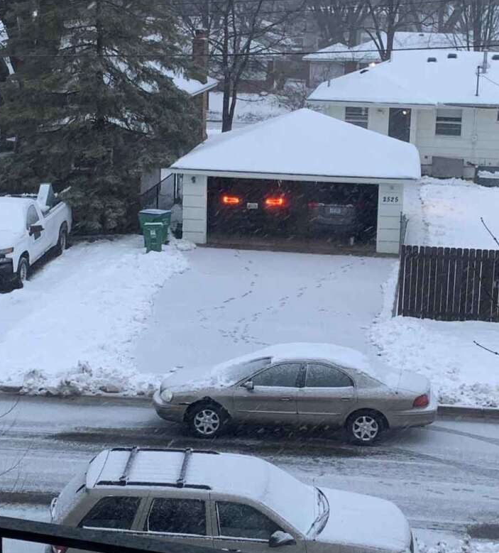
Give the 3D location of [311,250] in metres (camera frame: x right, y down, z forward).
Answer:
(1.67, -0.68, 28.53)

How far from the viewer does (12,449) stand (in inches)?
568

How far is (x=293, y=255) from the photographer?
27.9 metres

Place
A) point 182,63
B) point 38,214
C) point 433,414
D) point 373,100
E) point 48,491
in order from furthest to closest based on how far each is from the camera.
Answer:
point 373,100, point 182,63, point 38,214, point 433,414, point 48,491

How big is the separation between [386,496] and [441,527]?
1.09 metres

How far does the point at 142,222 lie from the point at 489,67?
25.0 m

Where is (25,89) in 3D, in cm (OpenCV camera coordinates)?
(-599, -499, 2871)

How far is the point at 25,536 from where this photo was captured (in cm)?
251

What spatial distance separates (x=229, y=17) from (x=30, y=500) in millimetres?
45583

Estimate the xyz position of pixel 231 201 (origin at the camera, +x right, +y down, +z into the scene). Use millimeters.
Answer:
(-497, -2091, 29997)

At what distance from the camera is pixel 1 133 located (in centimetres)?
3769

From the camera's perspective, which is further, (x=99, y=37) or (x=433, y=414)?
(x=99, y=37)

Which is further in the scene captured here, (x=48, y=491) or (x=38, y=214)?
(x=38, y=214)

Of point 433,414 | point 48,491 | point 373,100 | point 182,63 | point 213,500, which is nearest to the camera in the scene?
point 213,500

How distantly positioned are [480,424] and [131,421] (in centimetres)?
530

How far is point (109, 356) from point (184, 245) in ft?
32.5

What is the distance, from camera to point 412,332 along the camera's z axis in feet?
67.5

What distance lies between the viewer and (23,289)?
23.5 meters

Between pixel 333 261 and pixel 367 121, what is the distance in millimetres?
18271

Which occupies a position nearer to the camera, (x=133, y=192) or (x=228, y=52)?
(x=133, y=192)

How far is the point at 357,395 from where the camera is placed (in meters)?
14.9

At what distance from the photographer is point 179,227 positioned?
30.1m

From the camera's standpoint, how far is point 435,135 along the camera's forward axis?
43980mm
